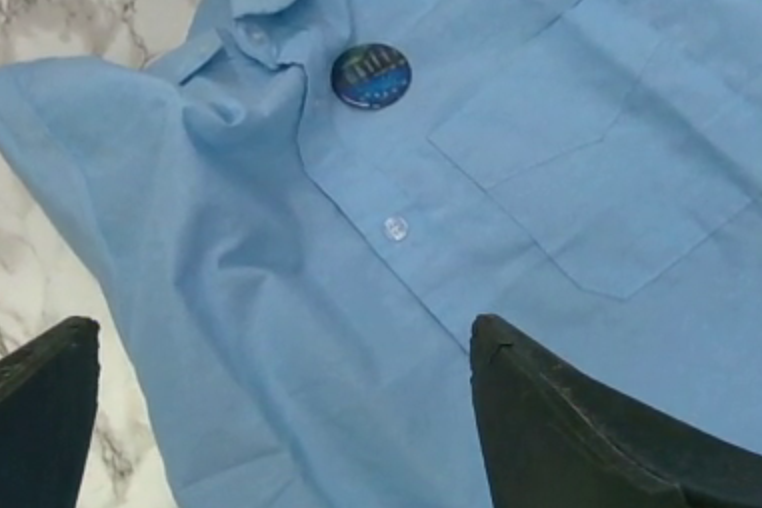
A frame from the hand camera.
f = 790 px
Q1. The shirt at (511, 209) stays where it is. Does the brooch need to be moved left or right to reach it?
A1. right

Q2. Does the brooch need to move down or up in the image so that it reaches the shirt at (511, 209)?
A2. down

